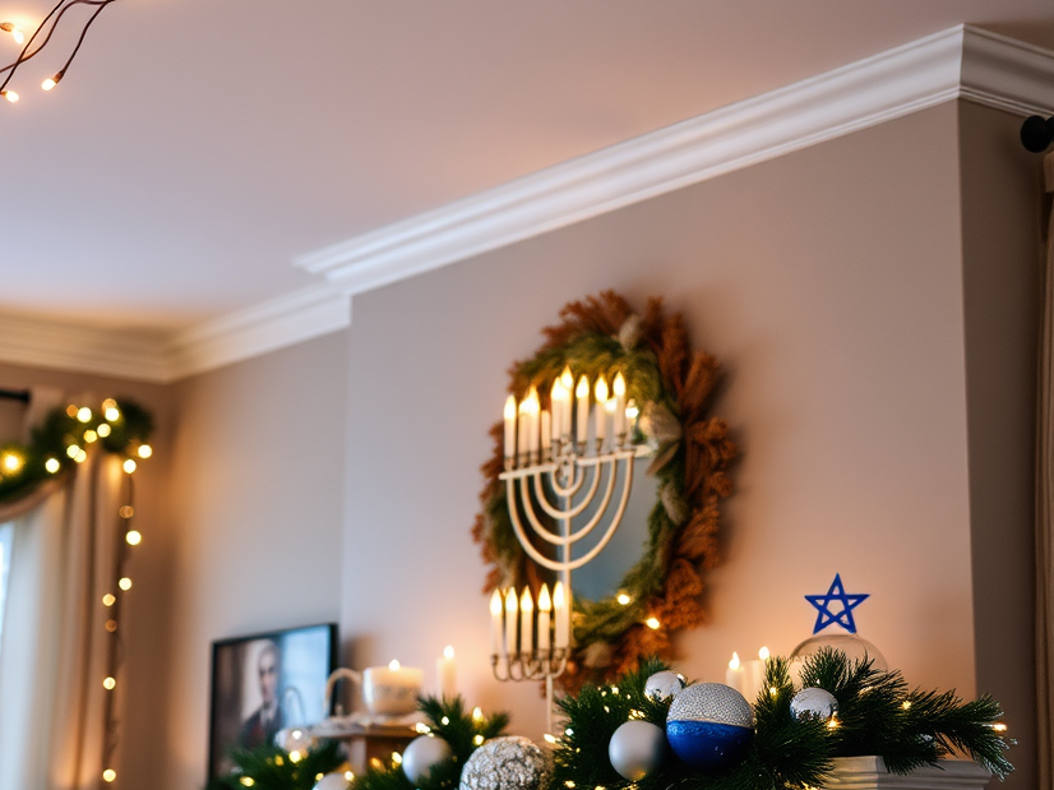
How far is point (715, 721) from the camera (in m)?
3.172
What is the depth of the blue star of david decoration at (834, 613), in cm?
356.2
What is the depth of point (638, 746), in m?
3.266
